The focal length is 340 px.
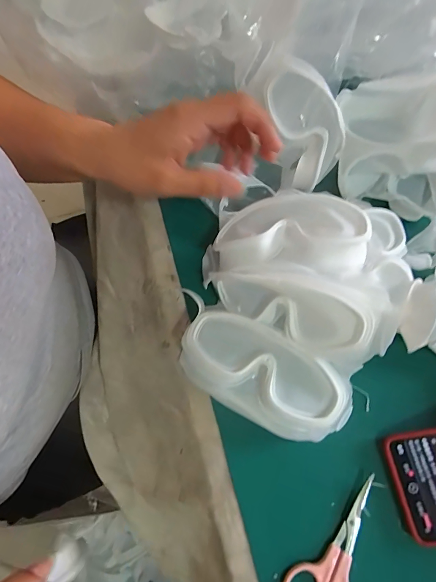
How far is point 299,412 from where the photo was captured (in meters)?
0.266

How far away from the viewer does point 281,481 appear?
11.01 inches

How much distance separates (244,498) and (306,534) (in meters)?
0.053

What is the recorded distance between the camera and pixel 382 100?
1.135 feet

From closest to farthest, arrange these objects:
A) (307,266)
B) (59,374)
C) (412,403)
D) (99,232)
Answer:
(307,266) → (412,403) → (59,374) → (99,232)

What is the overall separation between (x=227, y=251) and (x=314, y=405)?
14.3 centimetres

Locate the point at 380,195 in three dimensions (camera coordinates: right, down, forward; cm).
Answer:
(16.7, -9.8, 34.5)

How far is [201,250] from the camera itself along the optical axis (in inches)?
13.20

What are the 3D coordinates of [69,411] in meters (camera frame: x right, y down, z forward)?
(-0.217, 0.176, 0.492)

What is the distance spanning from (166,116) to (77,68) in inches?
6.60

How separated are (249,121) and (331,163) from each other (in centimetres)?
12.7

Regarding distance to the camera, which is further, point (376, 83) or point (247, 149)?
point (376, 83)

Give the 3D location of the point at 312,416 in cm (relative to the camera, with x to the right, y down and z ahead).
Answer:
(7.5, 9.8, 26.4)

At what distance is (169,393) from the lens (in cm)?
31.7

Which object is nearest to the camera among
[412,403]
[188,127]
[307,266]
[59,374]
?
[188,127]

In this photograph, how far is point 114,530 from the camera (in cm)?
74.5

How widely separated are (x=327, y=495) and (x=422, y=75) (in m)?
0.387

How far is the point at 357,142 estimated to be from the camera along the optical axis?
1.071 ft

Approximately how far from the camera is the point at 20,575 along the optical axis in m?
0.266

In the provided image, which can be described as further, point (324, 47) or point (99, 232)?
point (99, 232)

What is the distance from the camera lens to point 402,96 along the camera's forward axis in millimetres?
336

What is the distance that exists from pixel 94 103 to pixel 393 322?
350 millimetres
